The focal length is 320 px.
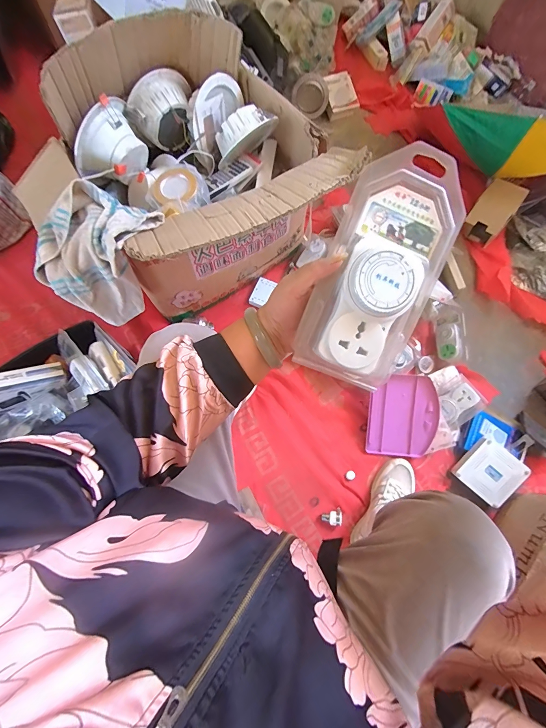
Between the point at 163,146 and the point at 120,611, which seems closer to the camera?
the point at 120,611

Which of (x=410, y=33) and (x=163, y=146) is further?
(x=410, y=33)

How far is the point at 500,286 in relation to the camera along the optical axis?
3.142 ft

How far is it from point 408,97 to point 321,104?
0.332 metres

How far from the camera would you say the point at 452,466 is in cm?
82.0

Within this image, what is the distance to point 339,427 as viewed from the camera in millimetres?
846

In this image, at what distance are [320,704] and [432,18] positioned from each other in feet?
6.264

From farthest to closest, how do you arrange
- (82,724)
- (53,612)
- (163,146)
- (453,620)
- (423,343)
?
(423,343)
(163,146)
(453,620)
(53,612)
(82,724)

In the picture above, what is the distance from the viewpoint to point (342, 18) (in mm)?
1275

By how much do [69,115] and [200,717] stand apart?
873 millimetres

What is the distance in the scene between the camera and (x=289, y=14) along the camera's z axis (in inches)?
44.41

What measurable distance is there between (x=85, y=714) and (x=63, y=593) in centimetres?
6.1

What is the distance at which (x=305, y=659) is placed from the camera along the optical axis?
0.708ft

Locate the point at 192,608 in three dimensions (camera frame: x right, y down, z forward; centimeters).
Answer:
(-5.4, 16.5, 21.6)

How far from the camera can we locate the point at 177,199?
0.667 m

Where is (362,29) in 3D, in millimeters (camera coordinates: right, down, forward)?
(355, -1334, 1273)

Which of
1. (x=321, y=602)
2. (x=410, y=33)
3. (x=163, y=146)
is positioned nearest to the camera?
(x=321, y=602)

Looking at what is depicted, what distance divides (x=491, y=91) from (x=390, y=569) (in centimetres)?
174.5

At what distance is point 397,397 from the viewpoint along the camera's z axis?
0.815 metres

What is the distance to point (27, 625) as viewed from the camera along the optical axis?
0.156m

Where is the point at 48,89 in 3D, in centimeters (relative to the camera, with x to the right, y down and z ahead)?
(-38.4, -47.0, 54.7)

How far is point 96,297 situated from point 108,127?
0.357 metres

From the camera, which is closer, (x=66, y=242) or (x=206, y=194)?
(x=66, y=242)
